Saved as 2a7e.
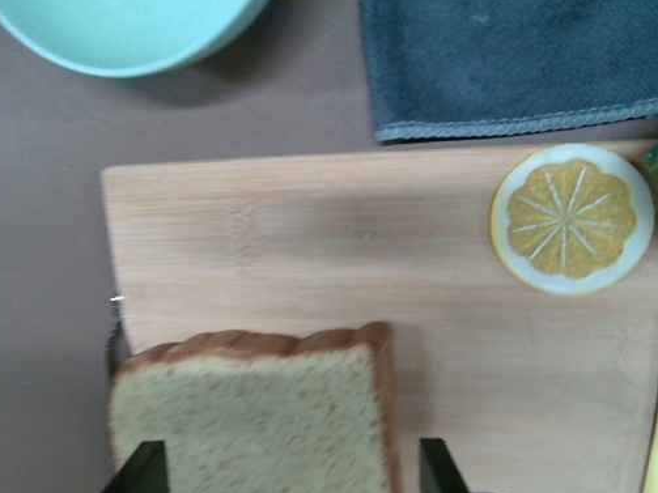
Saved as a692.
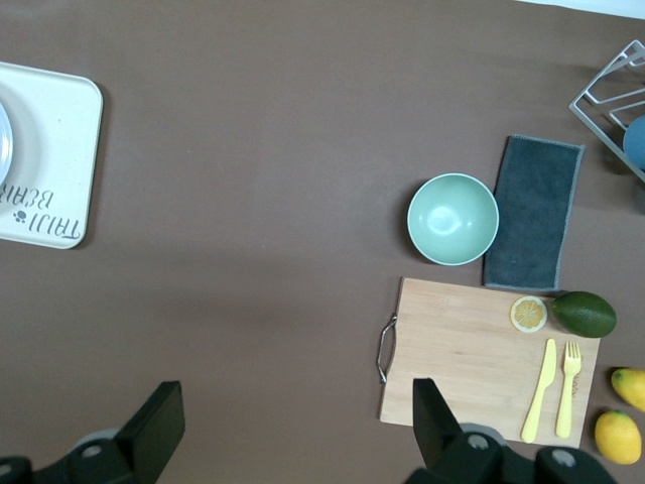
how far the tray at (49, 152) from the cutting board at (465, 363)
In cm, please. Best guess: 73.0 cm.
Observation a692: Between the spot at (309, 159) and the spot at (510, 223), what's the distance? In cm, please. I get 33.0 cm.
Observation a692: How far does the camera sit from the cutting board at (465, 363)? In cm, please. Somewhere near 61.8 cm.
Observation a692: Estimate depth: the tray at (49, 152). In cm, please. Depth: 59.9 cm.
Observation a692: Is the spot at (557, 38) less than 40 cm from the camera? No
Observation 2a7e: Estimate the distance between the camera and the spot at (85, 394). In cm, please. It's about 27.9 cm away.
